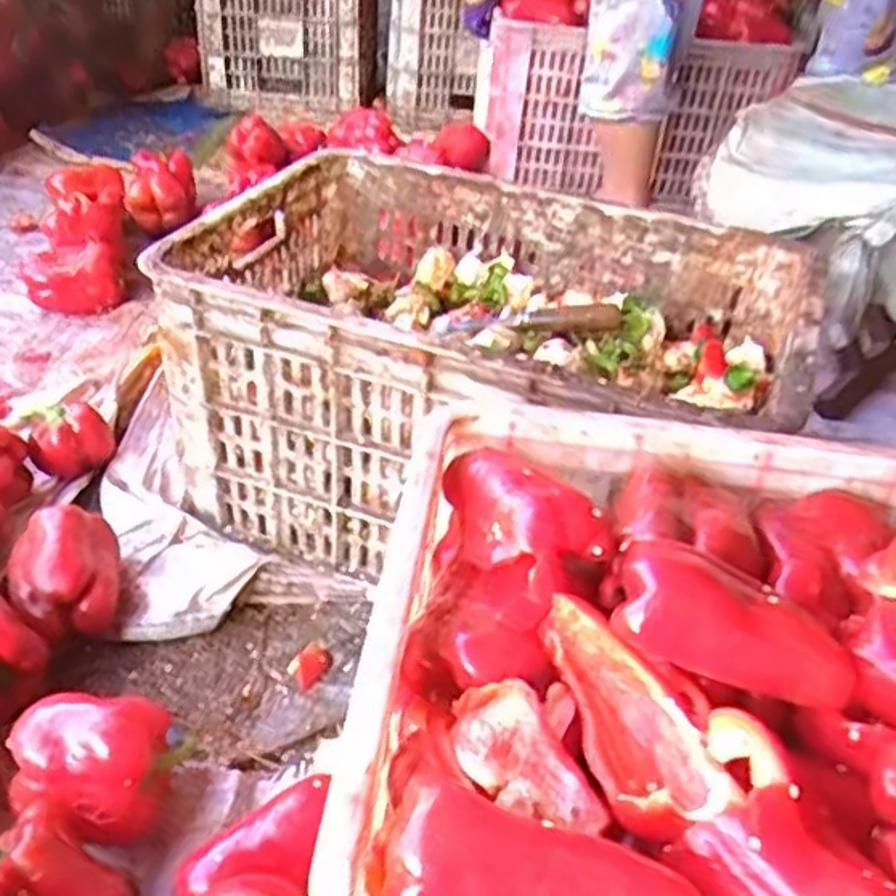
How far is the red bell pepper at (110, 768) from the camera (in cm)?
60.9
